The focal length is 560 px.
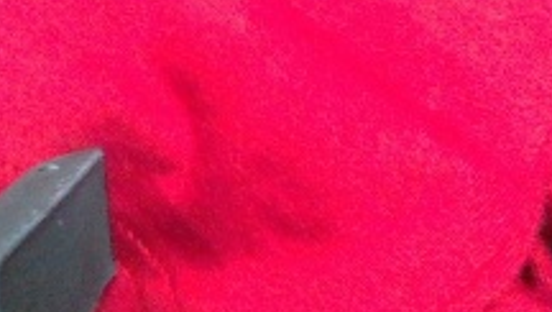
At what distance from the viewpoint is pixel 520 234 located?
0.305 ft

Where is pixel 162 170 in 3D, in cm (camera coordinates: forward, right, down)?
(10.5, -2.1, 0.3)

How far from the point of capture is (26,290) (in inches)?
2.74

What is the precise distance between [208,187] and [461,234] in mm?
45

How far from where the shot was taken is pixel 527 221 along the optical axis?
0.094m

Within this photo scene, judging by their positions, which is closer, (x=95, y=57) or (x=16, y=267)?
(x=16, y=267)

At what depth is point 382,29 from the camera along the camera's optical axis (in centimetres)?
11.5

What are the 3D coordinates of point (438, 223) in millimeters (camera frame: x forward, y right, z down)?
(94, 28, 11)

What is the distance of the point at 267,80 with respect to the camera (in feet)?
0.339

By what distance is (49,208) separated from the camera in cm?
7.6

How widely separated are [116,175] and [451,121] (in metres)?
0.063

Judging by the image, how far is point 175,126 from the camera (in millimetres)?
107

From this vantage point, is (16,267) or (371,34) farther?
(371,34)

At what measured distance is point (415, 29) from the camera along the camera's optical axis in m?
0.114

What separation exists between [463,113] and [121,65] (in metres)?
0.068

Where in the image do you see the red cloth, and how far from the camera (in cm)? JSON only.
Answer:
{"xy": [318, 31], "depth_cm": 11.6}
